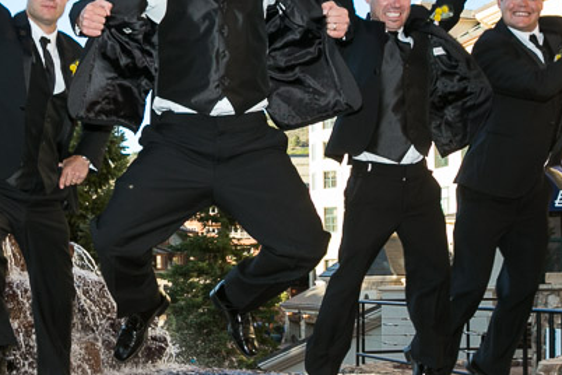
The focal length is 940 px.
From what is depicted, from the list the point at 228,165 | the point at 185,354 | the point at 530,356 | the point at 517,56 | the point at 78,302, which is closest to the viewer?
the point at 228,165

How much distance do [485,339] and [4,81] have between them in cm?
342

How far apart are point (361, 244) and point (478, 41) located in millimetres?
1680

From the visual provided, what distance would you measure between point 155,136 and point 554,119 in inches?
105

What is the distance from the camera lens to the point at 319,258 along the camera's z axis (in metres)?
4.81

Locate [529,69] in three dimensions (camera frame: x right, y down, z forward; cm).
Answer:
(146, -70, 581)

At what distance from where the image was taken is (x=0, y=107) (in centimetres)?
480

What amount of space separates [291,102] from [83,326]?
5312 mm

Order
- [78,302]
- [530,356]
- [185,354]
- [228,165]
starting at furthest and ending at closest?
[185,354]
[530,356]
[78,302]
[228,165]

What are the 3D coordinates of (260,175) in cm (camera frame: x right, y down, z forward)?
(-11, -6, 474)

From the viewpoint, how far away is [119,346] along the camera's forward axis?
537cm

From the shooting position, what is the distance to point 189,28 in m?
4.67

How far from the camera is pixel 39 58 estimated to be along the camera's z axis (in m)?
4.94

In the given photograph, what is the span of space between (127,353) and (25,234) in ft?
3.30

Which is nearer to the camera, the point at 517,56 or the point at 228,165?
the point at 228,165

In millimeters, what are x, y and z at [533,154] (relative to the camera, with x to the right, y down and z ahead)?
(1509, -195, 5902)

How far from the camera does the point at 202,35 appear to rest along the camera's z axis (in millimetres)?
4661

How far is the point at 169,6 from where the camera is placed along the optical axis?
185 inches

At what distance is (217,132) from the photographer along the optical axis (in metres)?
4.69

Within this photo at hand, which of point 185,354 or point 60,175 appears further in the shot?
point 185,354

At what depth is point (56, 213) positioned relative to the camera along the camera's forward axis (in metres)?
4.94

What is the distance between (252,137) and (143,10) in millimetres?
838

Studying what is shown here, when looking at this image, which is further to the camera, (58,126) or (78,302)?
(78,302)
